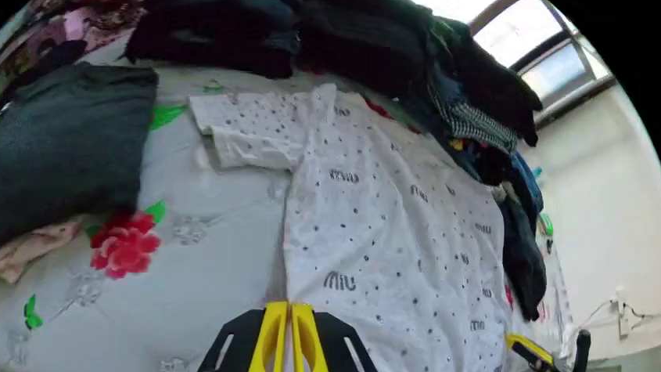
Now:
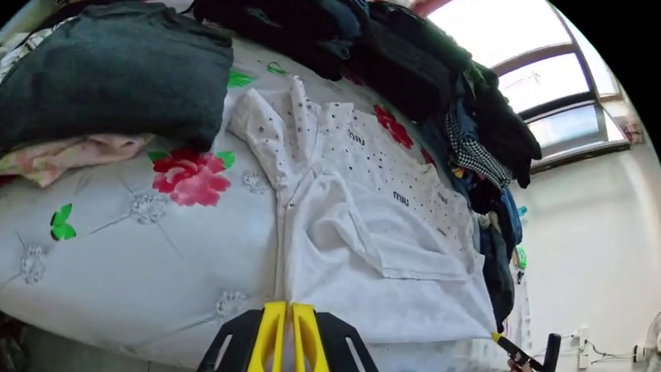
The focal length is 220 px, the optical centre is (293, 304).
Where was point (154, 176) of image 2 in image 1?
[91, 254]
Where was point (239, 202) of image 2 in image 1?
[171, 259]
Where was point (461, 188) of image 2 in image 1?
[464, 162]
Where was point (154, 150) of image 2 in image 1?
[90, 225]
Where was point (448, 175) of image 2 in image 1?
[447, 150]
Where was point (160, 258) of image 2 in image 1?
[104, 337]
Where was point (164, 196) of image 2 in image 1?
[100, 274]
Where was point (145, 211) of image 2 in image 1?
[86, 293]
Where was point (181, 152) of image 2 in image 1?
[112, 220]
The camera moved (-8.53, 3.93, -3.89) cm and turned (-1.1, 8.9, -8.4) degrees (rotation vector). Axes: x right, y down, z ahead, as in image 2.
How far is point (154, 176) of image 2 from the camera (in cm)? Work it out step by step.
Match in image 1: (91, 254)
Lens distortion: too large to triangulate
Depth by eye ~ 17.1 cm
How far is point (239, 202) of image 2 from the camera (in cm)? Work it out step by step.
Match in image 1: (171, 259)
Lens distortion: too large to triangulate
Depth by eye ~ 21.3 cm
